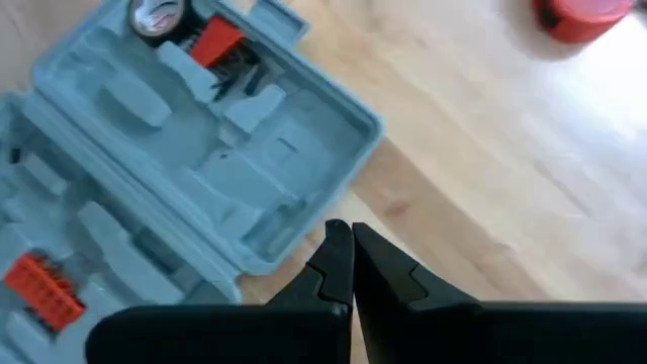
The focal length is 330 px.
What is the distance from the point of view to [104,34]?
0.737ft

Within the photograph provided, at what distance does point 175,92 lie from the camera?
226 mm

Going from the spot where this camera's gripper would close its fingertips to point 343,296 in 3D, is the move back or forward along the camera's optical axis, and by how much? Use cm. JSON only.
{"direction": "back", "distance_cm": 4.9}

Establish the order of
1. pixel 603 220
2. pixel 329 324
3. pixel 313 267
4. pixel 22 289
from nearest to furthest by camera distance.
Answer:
pixel 329 324, pixel 313 267, pixel 22 289, pixel 603 220

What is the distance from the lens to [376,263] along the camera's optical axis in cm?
7.5

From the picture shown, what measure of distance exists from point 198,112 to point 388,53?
14.3cm

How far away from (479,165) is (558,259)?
0.08m

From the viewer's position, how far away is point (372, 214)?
0.711 feet

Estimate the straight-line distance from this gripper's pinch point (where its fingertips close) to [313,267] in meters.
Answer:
0.04

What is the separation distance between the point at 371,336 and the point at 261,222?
0.459 feet

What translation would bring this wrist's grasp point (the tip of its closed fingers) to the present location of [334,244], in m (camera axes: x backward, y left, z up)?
(0.023, 0.008, 0.002)

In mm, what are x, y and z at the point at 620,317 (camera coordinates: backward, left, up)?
(-34, -31, -14)

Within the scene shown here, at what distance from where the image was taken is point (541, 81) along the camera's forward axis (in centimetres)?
23.9

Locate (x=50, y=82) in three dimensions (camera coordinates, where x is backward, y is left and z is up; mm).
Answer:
(-211, 178, 65)

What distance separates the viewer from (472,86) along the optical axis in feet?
0.78

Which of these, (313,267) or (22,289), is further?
(22,289)

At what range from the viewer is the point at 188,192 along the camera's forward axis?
202 millimetres

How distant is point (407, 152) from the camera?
0.23 metres

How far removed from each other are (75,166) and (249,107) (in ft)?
0.39

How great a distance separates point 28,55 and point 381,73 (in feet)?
0.84

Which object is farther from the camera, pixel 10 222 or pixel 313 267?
pixel 10 222

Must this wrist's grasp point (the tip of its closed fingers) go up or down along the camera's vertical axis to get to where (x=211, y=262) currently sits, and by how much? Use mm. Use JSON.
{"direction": "down", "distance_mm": 28}

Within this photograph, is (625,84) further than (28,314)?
Yes

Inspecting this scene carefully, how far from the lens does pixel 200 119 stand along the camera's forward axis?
223mm

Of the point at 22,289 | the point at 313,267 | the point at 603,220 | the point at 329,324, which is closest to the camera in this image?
the point at 329,324

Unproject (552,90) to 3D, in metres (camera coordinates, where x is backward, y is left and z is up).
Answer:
(-0.238, -0.167, 0.067)

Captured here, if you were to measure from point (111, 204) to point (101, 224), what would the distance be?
14 millimetres
